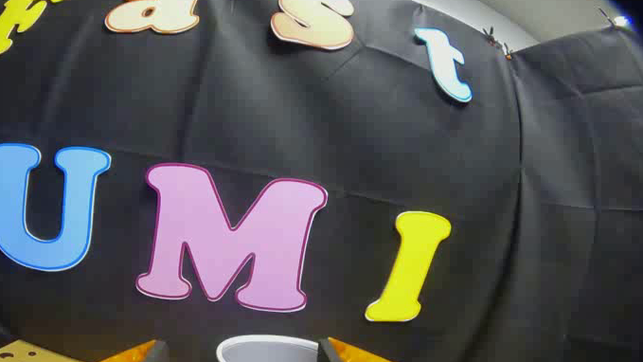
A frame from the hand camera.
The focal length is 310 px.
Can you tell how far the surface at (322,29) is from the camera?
68.7 centimetres
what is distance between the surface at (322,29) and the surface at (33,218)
88.0 centimetres
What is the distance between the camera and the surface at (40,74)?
47.4 centimetres
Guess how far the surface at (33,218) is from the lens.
45.5 centimetres
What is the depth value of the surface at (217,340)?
56.8 centimetres
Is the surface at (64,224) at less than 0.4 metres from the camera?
nope
